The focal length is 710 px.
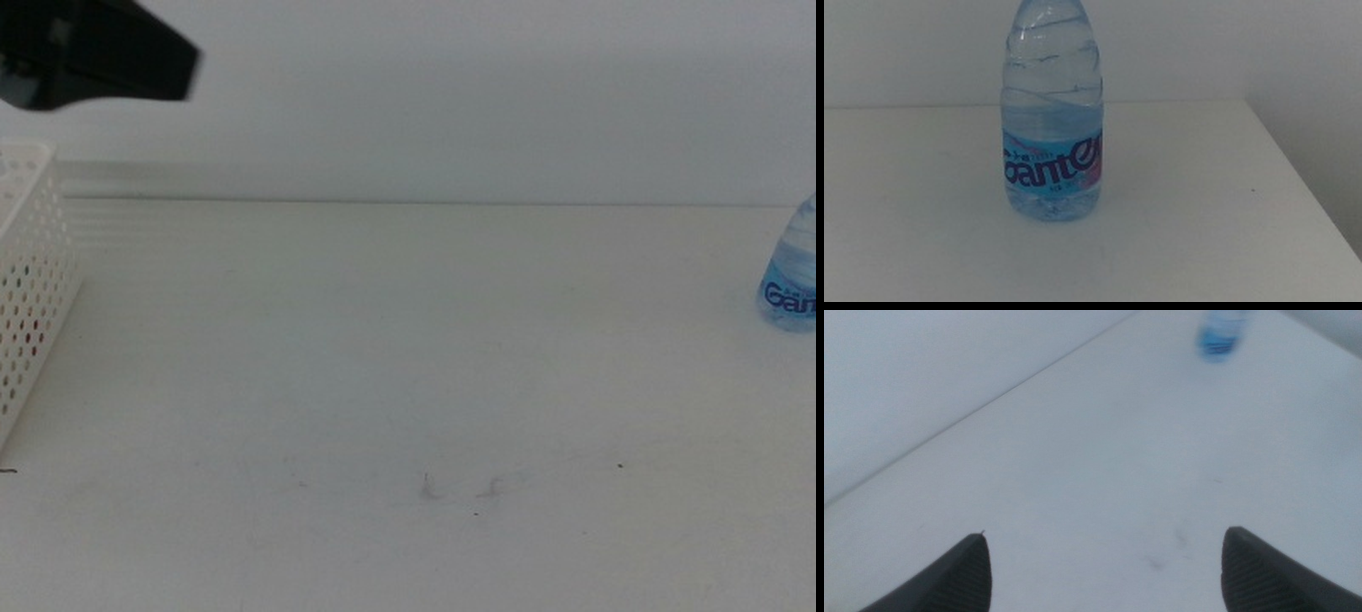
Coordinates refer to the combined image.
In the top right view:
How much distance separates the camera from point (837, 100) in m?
0.622

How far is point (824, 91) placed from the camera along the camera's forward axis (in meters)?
0.616

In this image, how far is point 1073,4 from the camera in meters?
0.419

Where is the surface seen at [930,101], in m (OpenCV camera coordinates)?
(-0.144, -0.044, 0.630)

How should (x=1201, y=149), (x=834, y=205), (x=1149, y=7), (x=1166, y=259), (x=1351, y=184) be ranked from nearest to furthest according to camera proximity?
(x=1166, y=259)
(x=834, y=205)
(x=1201, y=149)
(x=1149, y=7)
(x=1351, y=184)

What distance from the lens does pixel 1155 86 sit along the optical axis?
641 millimetres

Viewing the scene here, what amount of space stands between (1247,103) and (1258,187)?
153 millimetres

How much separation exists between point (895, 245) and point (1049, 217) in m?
0.098

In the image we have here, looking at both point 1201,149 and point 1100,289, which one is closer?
point 1100,289

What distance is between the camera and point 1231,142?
577mm

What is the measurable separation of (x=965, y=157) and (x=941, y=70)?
11.1 centimetres

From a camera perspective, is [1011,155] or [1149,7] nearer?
[1011,155]

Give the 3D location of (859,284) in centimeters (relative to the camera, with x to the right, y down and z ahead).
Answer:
(-13.3, 7.7, 39.7)

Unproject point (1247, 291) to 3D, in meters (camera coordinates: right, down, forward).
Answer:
(0.086, 0.079, 0.407)

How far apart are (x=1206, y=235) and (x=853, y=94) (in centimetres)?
34.1

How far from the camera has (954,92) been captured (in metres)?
0.627

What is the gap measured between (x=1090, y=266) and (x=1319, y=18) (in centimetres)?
32.9

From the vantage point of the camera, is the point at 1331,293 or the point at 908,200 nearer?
the point at 1331,293

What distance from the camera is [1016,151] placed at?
17.33 inches

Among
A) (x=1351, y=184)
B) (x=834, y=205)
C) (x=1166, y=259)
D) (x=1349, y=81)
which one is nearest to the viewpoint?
(x=1166, y=259)

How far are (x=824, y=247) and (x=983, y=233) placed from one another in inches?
3.85

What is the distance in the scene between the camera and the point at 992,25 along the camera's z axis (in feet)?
1.975

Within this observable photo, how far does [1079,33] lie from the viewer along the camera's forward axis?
0.420 meters
